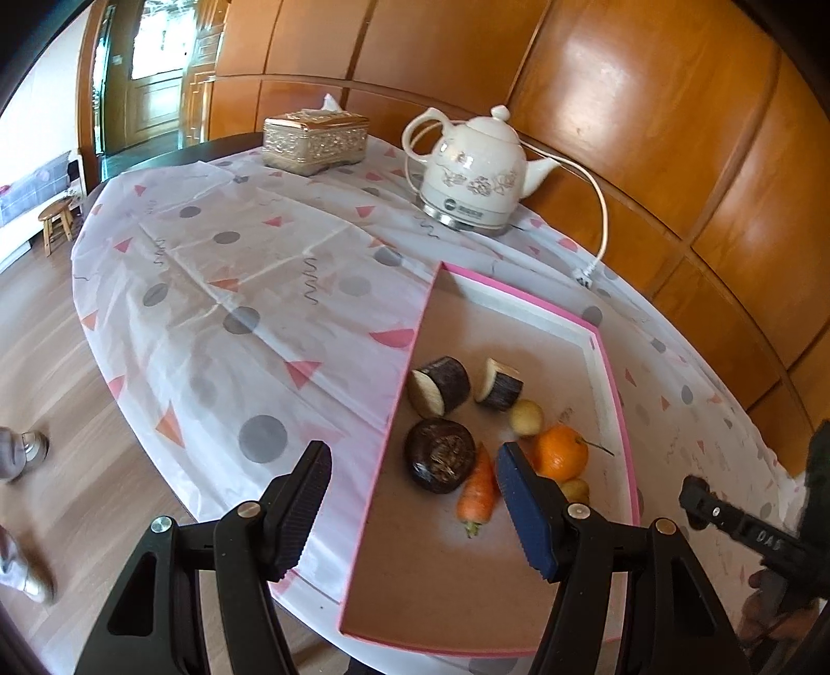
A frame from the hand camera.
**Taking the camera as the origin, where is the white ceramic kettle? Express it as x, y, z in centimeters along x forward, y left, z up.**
36.7, -8.3, 24.9

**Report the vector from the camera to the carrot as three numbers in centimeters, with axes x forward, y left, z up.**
16.7, -3.7, -7.3

